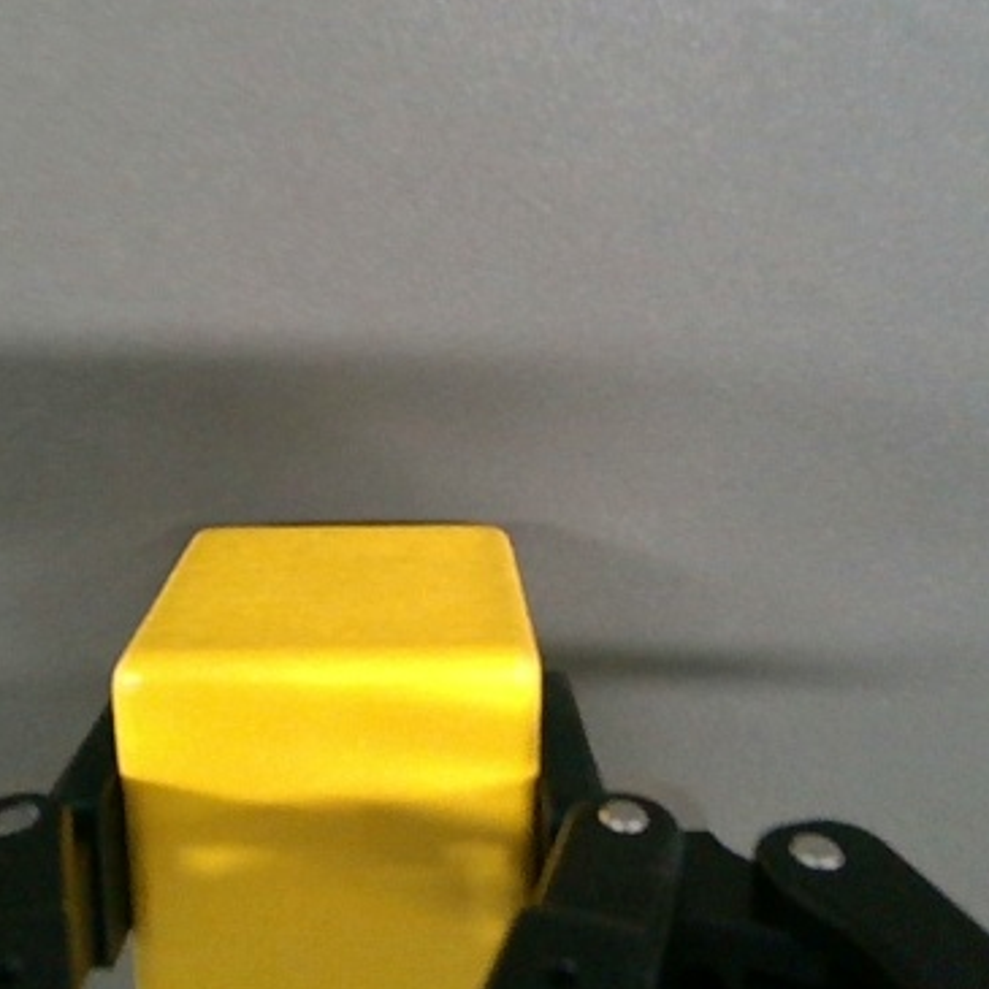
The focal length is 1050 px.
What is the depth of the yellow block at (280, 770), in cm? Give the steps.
Physical size ~ 4.6 cm
Opposite edges: (123, 770), (535, 770)
Size in the image = 535 - 123 = 412 px
Distance = focal length * physical size / size in the image = 1050 * 4.6 / 412 = 11.7 cm
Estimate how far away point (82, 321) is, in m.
0.170
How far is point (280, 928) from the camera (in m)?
0.119
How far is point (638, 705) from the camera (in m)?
0.184
